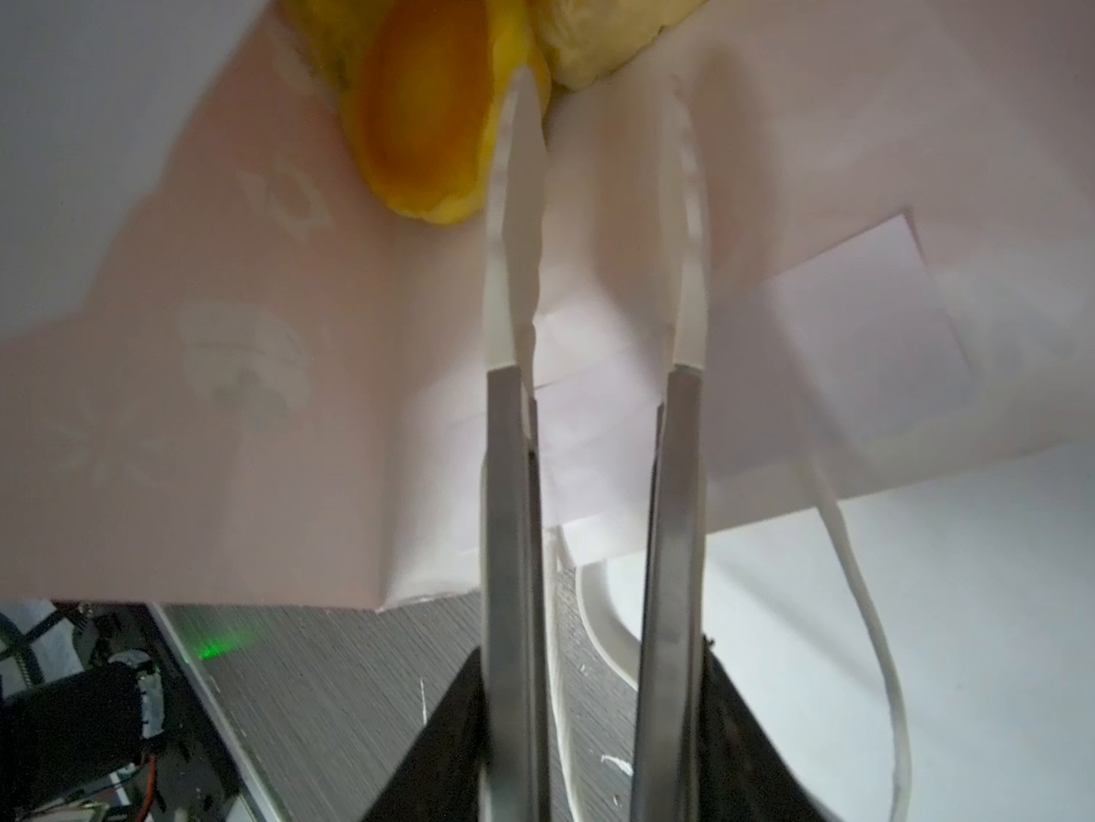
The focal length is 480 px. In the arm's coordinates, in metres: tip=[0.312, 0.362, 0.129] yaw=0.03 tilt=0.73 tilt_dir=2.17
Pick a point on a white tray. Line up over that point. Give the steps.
White tray: at (1055, 632)
Spot straight below the gripper: (587, 670)
Offset right in the image ≈ 0.107 m
Offset up in the image ≈ -0.012 m, after correcting for the viewing angle (in raw pixels, the point is above the landing spot)
Image right, in the arm's axes = (cos(yaw), sin(yaw)) = (cos(0.03), sin(0.03)) = (1.000, 0.030)
Image up, in the arm's axes = (-sin(yaw), cos(yaw)) = (-0.030, 1.000)
Move = offset right * image right + offset up * image up = 0.107 * (1.000, 0.030) + (-0.012) * (-0.030, 1.000) = (0.107, -0.009) m
Target = tip + move = (0.312, 0.362) + (0.107, -0.009) = (0.419, 0.353) m
Distance to move = sqrt(0.107^2 + (-0.009)^2) = 0.107 m
Lined up to begin with (within 0.02 m)? 0.107 >= 0.02, so no
